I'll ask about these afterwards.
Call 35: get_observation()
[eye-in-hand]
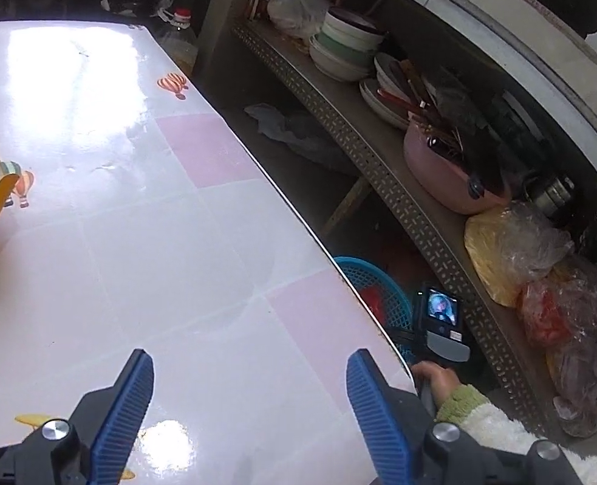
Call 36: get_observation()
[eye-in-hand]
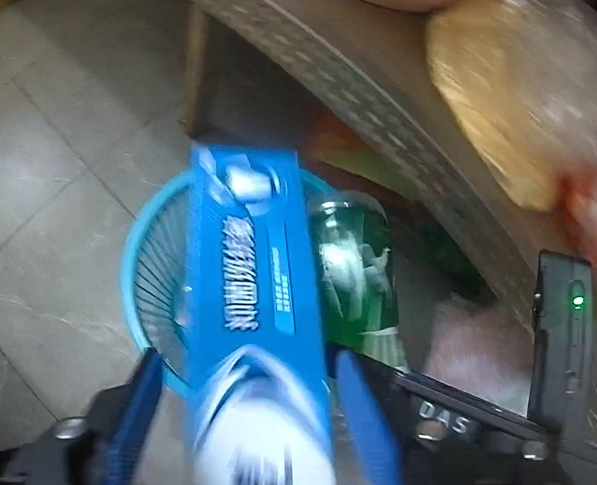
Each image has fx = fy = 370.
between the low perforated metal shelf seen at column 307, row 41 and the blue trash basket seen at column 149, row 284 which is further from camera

blue trash basket

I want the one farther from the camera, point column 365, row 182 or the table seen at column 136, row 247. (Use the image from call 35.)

point column 365, row 182

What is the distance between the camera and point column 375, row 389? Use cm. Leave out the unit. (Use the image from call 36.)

9.9

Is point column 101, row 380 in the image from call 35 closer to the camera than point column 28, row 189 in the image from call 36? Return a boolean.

True

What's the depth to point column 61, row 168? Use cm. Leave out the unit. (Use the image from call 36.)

50.2

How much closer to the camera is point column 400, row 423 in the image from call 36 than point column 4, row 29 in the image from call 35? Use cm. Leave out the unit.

22.8

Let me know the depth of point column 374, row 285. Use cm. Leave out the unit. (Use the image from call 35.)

73.7

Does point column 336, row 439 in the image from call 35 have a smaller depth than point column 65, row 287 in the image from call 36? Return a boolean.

True

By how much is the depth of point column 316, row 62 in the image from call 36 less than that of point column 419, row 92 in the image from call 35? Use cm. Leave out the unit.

38.7

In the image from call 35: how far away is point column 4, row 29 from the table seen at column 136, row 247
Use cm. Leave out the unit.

39.9

